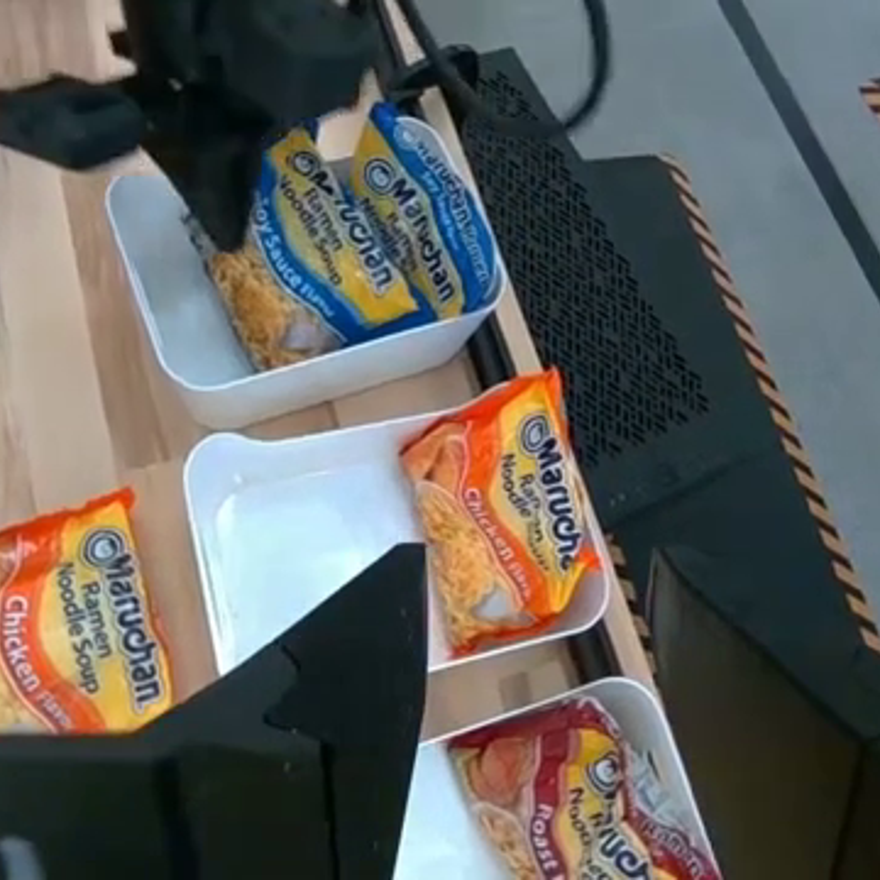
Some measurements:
Question: Which side of the blue Maruchan noodle packet seen at (416, 196) is the midpoint between the blue Maruchan noodle packet seen at (416, 196) and the orange packet seen at (47, 656), left or right? Answer in JSON.
Answer: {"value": "left"}

Question: If you scanned the image starting at its left edge, which would you reach last, the blue Maruchan noodle packet seen at (416, 196) or the orange packet seen at (47, 656)? Answer in JSON.
Answer: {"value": "the blue Maruchan noodle packet"}

Question: In top-left-origin pixel coordinates, would checking whether the y of the blue Maruchan noodle packet seen at (416, 196) exceeds the y of the orange packet seen at (47, 656) return true? Answer in JSON.
Answer: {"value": "no"}

Question: If rows were numbered upward starting from the bottom edge, which of the blue Maruchan noodle packet seen at (416, 196) or the orange packet seen at (47, 656) would be in a higher-numbered row? Answer in JSON.
Answer: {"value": "the blue Maruchan noodle packet"}

